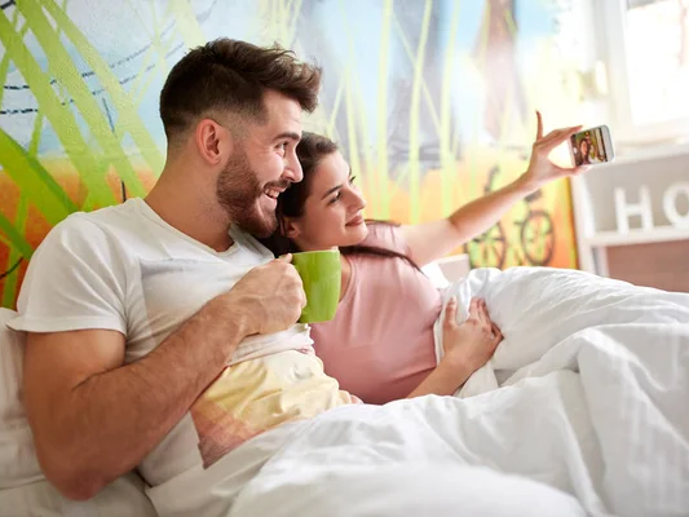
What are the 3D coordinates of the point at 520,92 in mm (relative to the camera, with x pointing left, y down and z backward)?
(-646, -610, -2282)

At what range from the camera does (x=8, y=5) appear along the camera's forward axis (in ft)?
3.61

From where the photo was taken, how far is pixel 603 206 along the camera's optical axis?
245 centimetres

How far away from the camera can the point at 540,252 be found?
2306mm

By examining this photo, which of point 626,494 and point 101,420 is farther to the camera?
point 101,420

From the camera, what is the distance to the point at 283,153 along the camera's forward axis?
113 centimetres

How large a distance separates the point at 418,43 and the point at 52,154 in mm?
1200

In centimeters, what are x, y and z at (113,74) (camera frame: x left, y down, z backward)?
(46, -37, -124)

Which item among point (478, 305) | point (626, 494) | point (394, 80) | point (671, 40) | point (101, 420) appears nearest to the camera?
point (626, 494)

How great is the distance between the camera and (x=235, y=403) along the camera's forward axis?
877mm

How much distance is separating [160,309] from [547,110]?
1913mm

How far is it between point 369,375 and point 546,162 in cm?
74

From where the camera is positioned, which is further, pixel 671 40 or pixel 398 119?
pixel 671 40

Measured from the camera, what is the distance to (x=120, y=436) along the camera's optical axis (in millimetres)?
759

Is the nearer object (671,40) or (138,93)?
(138,93)

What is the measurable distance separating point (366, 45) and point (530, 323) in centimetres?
106

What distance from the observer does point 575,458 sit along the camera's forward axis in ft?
2.20

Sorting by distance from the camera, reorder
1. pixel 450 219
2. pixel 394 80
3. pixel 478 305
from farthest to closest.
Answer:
pixel 394 80
pixel 450 219
pixel 478 305

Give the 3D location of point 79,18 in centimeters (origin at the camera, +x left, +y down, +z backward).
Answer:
(51, -46, -120)

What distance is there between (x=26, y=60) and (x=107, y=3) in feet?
0.73

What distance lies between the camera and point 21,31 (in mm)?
1112

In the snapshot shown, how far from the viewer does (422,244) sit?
4.97 feet

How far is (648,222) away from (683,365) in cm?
170
